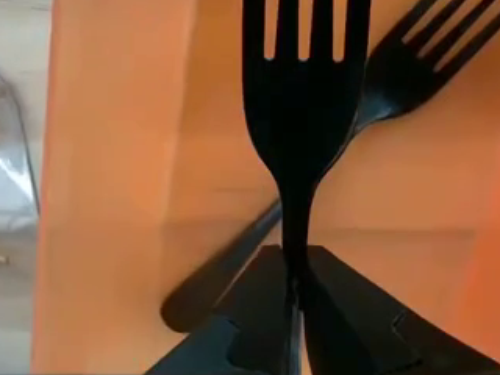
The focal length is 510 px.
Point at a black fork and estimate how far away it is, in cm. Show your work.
Location: (300, 92)
Edge pixels: (244, 91), (360, 95)
Span in pixels = sqrt((360 - 244)^2 + (95 - 91)^2) = 116 px
Real span ≈ 2.3 cm
Depth = focal length * real span / span in pixels = 510 * 2.3 / 116 = 10.1 cm
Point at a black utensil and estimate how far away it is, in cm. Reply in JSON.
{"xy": [405, 74], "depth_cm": 15.7}
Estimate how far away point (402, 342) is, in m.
0.066
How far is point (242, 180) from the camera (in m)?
0.185
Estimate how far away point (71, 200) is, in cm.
20.5
